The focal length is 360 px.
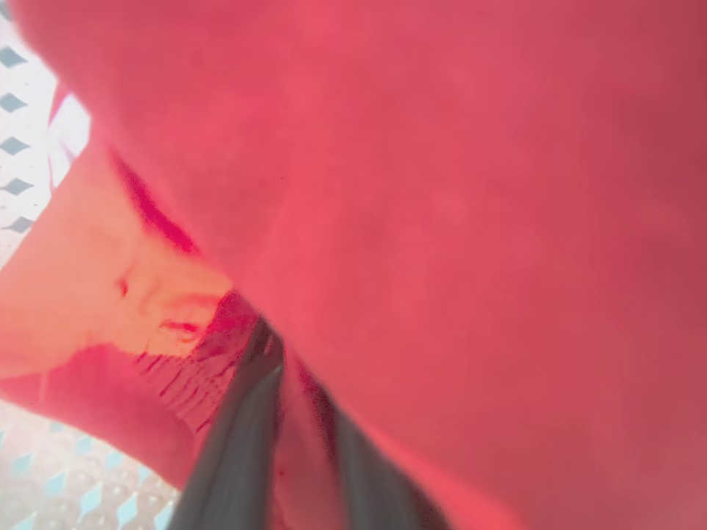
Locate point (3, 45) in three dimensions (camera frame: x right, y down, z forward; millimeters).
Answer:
(-89, -56, 76)

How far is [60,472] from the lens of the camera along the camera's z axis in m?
0.11

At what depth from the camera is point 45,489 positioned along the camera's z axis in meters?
0.10

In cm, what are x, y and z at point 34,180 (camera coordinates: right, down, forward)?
(-9.8, -2.6, 9.7)

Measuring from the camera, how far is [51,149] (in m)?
0.10

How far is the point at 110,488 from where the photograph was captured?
0.12 m

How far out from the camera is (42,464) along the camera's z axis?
0.10m

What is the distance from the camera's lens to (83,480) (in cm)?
11.4

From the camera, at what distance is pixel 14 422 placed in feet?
0.33

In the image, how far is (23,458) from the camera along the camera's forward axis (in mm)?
101

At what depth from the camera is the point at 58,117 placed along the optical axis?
0.310ft
